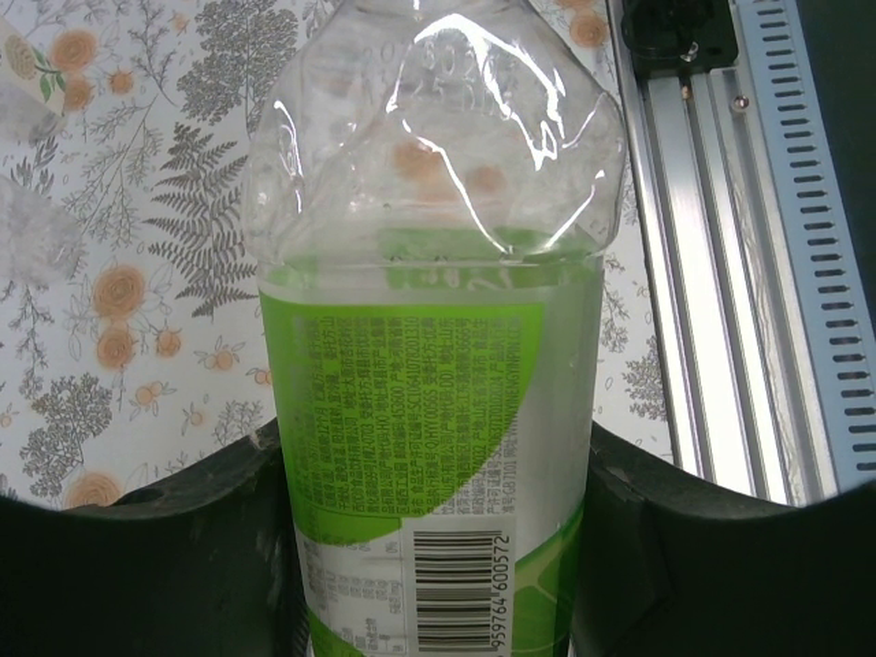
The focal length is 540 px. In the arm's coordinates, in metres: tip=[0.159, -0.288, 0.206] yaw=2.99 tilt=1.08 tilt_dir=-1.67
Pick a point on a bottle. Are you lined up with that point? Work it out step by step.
Bottle: pixel (435, 164)
Going straight down, the gripper lands at: (437, 397)
Error right in the picture ≈ 0.010 m
Error up in the picture ≈ 0.022 m
Picture right, in the arm's axes = (cos(yaw), sin(yaw)) = (cos(2.99), sin(2.99)) = (-0.989, 0.151)
Picture up, in the arm's axes = (-sin(yaw), cos(yaw)) = (-0.151, -0.989)
Move = error right × picture right + error up × picture up = 0.010 × (-0.989, 0.151) + 0.022 × (-0.151, -0.989) = (-0.013, -0.020) m
Goal = tip + move = (0.159, -0.288) + (-0.013, -0.020) = (0.146, -0.308) m
Length of the move = √((-0.013)² + (-0.020)²) = 0.024 m
Lined up (within 0.02 m)? 0.024 ≥ 0.02, so no
